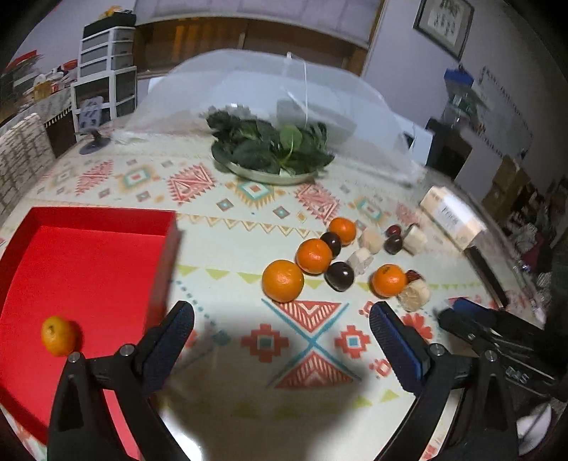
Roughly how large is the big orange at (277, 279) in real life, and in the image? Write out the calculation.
Physical size ≈ 3.5 cm
Edges: (262, 273), (302, 290)
Size in the image = sqrt((302 - 262)^2 + (290 - 273)^2) = 43 px
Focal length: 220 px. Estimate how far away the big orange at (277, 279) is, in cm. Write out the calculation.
Distance from the camera = focal length * physical size / size in the image = 220 * 3.5 / 43 = 17.9 cm
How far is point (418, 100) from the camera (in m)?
1.11
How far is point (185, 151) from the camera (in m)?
0.33
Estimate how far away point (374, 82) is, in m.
1.05
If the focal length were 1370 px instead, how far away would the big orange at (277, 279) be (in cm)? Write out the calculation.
Distance from the camera = focal length * physical size / size in the image = 1370 * 3.5 / 43 = 111.5 cm
